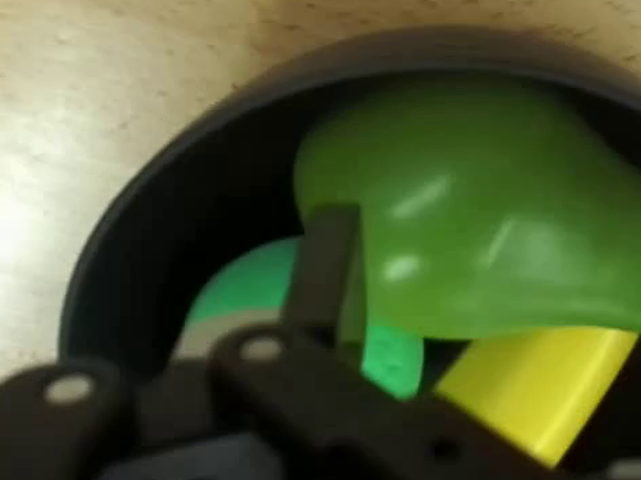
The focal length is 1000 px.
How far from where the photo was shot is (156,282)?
25.0cm

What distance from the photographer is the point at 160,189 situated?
0.214 m

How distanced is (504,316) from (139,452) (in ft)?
0.380

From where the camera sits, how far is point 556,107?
0.201 m

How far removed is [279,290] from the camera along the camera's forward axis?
0.767 feet

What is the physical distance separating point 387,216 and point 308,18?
6.3 cm

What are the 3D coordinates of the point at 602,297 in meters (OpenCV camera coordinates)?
(0.058, 0.012, 0.199)

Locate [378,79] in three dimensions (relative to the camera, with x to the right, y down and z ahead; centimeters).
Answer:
(1.2, -3.4, 21.1)

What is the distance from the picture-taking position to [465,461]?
0.086m

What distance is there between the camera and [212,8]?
0.243 meters

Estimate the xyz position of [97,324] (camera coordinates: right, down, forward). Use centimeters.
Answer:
(-4.7, 1.8, 23.0)

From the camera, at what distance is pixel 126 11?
247 millimetres

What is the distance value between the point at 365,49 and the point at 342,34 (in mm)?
48

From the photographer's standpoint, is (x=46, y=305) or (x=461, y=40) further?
(x=46, y=305)

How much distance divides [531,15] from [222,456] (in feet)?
0.512

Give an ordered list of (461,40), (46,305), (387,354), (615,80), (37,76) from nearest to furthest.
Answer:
(615,80) < (461,40) < (387,354) < (37,76) < (46,305)

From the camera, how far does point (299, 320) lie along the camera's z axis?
0.121m

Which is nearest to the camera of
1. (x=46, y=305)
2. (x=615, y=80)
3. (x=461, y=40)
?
(x=615, y=80)

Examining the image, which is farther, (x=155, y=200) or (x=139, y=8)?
(x=139, y=8)

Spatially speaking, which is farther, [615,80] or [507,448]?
[615,80]

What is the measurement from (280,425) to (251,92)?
0.319 feet

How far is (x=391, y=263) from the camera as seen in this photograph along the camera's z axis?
0.681 feet

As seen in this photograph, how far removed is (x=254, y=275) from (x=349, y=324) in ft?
0.375
